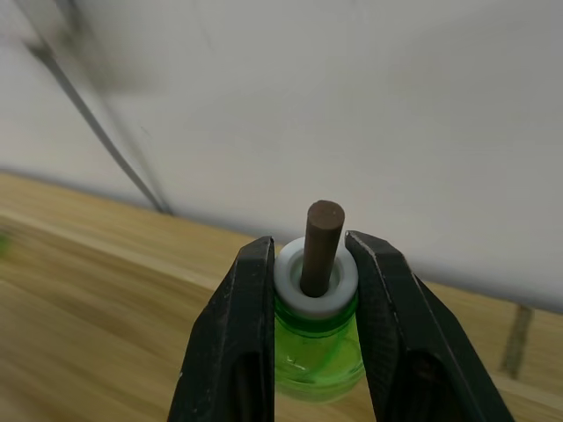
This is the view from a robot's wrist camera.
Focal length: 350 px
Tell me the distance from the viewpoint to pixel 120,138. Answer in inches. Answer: About 10.7 inches.
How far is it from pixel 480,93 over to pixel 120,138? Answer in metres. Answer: The distance is about 0.249 metres.
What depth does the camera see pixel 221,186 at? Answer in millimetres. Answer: Close to 274 millimetres.
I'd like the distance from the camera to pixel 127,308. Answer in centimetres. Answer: Roughly 27.0 centimetres.
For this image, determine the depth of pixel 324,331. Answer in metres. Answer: Looks like 0.085 metres.
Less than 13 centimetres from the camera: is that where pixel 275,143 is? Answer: no
